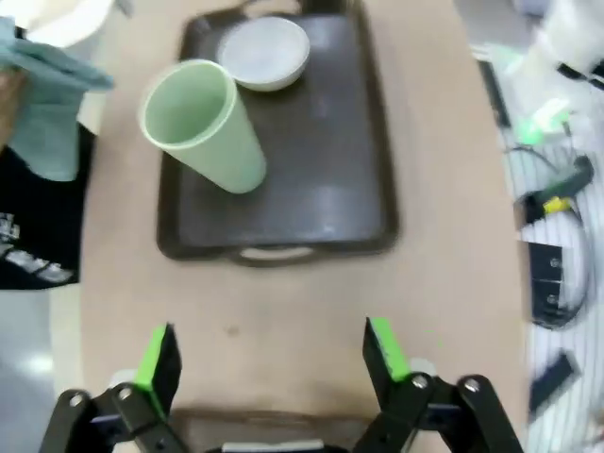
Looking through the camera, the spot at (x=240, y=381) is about 37.4 centimeters away.
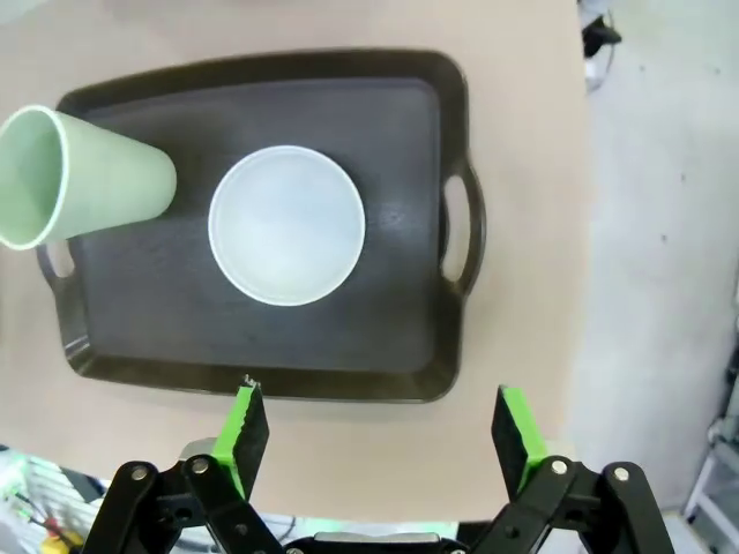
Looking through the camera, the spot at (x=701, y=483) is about 137.7 centimeters away.
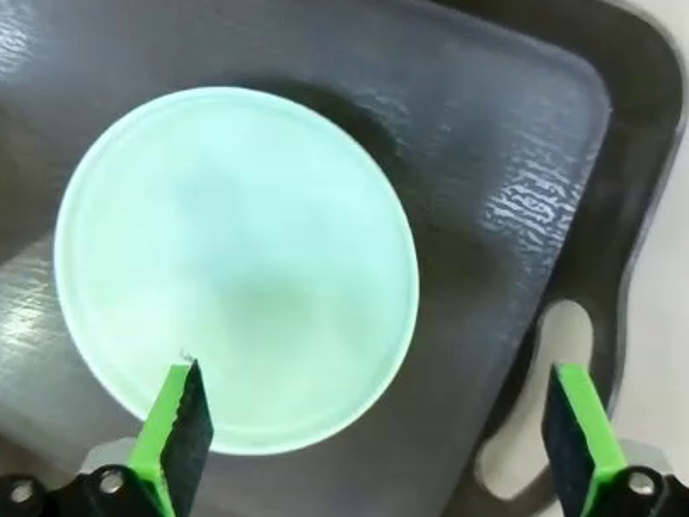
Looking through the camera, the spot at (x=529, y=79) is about 20.4 centimeters away.
